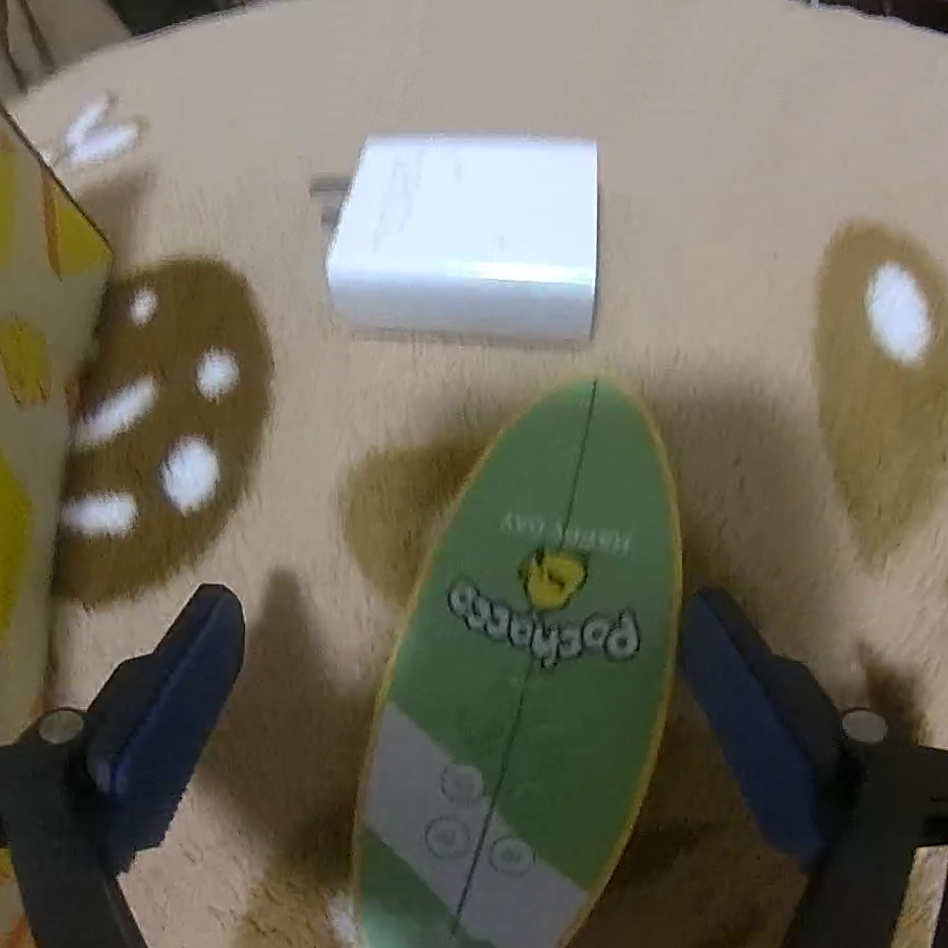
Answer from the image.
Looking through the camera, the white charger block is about 5.5in away.
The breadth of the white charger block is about 2.4in.
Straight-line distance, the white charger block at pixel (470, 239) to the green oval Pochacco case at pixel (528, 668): 3.6in.
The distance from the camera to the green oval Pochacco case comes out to 4.6in.
